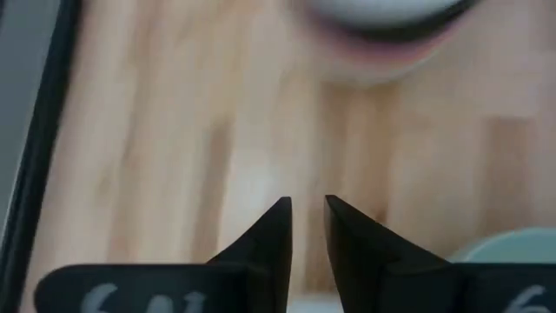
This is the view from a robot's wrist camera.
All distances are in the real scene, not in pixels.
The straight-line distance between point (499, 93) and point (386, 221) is 7.0 in.
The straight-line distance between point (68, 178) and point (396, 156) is 15.1 in.
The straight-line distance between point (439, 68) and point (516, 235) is 7.1 in.
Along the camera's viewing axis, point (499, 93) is 11.4 in out.
